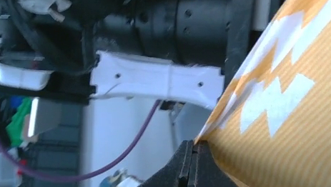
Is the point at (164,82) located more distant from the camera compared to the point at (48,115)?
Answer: no
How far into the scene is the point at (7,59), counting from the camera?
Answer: about 217 mm
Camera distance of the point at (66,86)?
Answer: about 458 mm
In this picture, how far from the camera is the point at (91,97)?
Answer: about 464 mm
